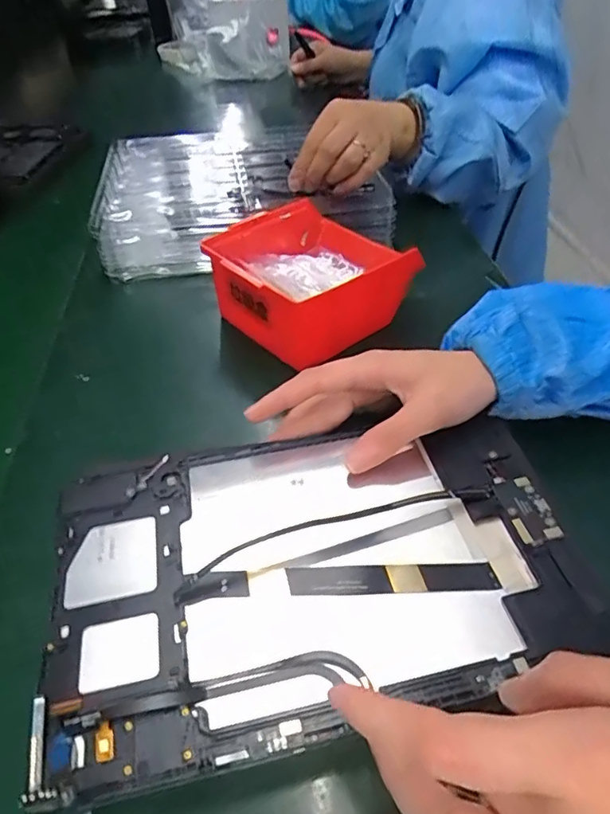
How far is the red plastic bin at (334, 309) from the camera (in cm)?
44.9
